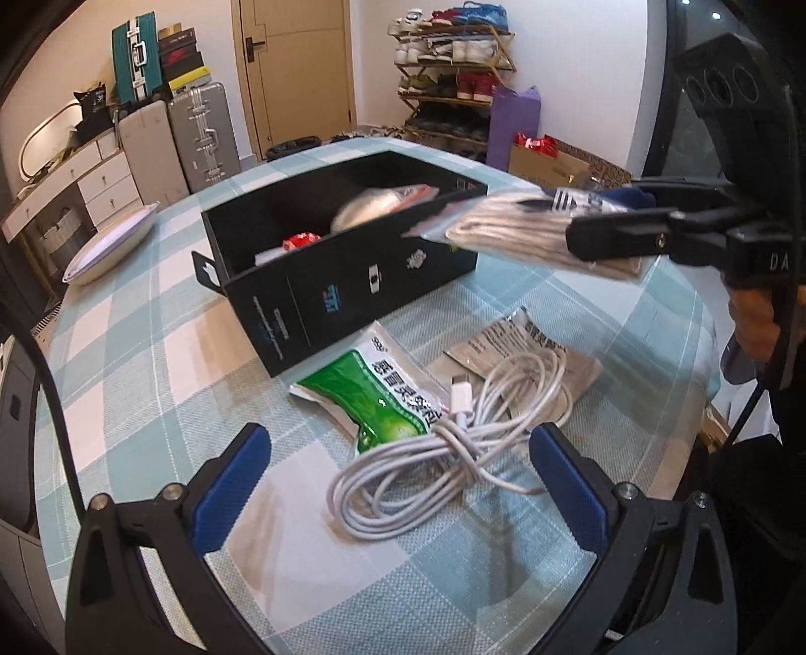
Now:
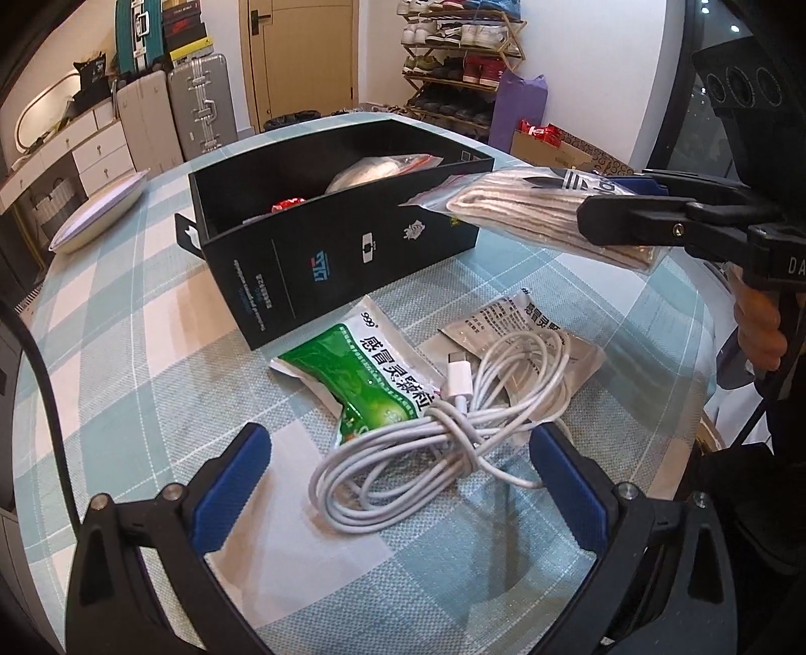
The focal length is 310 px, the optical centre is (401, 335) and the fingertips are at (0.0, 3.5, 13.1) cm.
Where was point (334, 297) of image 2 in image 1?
[345, 324]
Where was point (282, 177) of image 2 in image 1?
[289, 211]
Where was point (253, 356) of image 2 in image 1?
[273, 383]
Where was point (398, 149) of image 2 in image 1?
[398, 180]
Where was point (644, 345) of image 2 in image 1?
[642, 352]
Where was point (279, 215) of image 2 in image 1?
[292, 255]
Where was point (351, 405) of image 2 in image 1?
[367, 425]
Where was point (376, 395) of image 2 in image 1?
[389, 414]
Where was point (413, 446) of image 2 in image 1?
[420, 458]
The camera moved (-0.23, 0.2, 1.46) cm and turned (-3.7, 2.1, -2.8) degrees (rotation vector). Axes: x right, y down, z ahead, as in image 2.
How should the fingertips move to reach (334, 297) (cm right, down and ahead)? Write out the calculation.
In image 1: (345, 324)
Lens distortion: small
With the camera's turn undone = (345, 324) rotated by (3.7, -2.1, 2.8) degrees = (334, 301)
Disparity in y = 301 - 297 = 4 px, too small to triangulate
Depth by eye ≈ 17.5 cm
Right of the camera = (x - centre x) * depth / focal length = (334 - 401) * 17.5 / 310 = -3.8 cm
Down from the camera = (y - centre y) * depth / focal length = (297 - 335) * 17.5 / 310 = -2.1 cm
From the fingertips = (right, down, depth) - fingertips = (-3.8, -2.1, 17.5) - (0.0, 3.5, 13.1) = (-3.8, -5.6, 4.4) cm
Is that point where the fingertips would close? no
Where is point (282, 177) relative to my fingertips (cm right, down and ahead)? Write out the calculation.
In image 1: (289, 211)
Lens distortion: too large to triangulate
Depth by eye ≈ 20.7 cm
Right of the camera ≈ -9.3 cm
Down from the camera ≈ -12.4 cm
From the fingertips = (right, down, depth) - fingertips = (-9.3, -12.4, 20.7) - (0.0, 3.5, 13.1) = (-9.3, -15.9, 7.6) cm
Is that point where the fingertips would close? no
